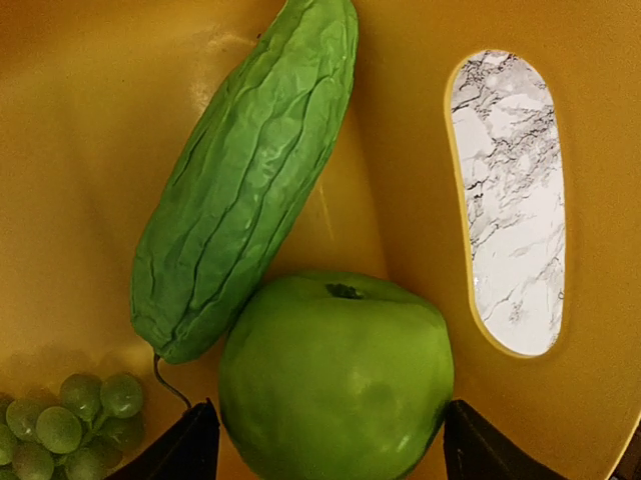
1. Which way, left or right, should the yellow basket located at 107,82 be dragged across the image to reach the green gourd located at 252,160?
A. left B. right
B
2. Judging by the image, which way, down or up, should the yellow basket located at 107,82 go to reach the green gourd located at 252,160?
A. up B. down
B
